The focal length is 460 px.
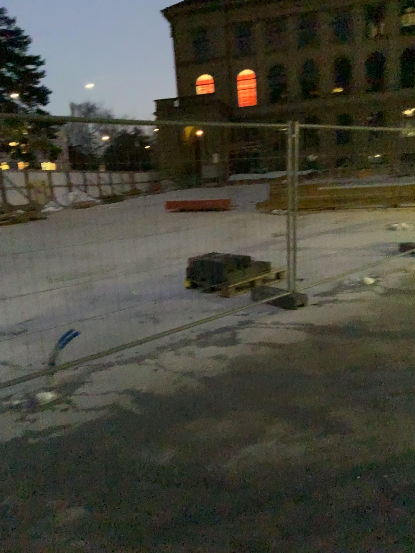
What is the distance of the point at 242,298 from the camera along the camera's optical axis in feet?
15.0

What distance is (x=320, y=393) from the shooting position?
3111mm

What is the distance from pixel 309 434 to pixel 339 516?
63 cm

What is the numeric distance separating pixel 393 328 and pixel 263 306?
1258 millimetres

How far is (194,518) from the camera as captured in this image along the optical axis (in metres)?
2.05

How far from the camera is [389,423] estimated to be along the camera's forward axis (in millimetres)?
2711

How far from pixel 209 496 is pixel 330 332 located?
7.81ft

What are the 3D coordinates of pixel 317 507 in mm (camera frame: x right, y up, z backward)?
(504, -1076, -2072)

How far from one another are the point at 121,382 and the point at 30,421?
70cm

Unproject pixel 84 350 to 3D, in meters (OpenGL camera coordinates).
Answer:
(-1.06, -0.69, -3.95)

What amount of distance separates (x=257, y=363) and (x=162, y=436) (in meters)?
1.18

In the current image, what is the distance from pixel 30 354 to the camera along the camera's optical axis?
156 inches

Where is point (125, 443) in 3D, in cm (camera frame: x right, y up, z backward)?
(-47, -100, -265)

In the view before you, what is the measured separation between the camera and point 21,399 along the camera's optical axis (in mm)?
3182

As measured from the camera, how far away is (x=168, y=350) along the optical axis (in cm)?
392

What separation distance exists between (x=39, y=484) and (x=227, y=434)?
41.0 inches

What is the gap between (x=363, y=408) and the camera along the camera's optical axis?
2.89 meters

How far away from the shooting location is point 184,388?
10.7 feet
